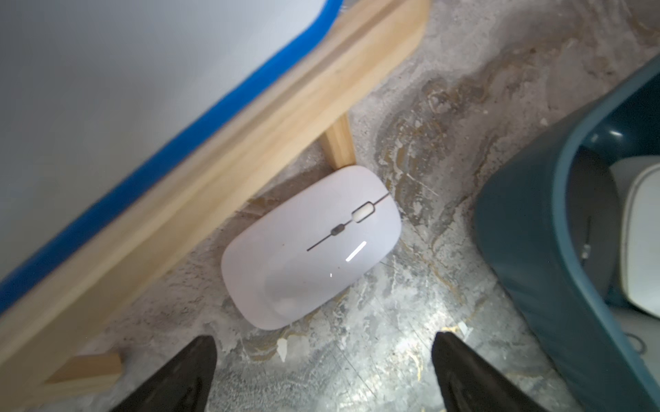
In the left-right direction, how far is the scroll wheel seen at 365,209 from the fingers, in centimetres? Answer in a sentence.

The left/right gap between the gripper fingers and the scroll wheel seen at 365,209 measures 2.3 centimetres right.

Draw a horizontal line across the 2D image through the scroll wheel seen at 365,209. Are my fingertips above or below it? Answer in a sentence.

In the 2D image, the fingertips are below the scroll wheel seen at 365,209.

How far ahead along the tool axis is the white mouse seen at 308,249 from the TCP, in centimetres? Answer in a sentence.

Only counting the approach direction, the white mouse seen at 308,249 is forward of the fingertip plane by 3.8 centimetres.

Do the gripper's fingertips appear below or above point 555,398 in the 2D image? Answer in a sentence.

The gripper's fingertips appear above point 555,398 in the 2D image.

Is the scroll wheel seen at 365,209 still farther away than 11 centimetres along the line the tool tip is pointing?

no

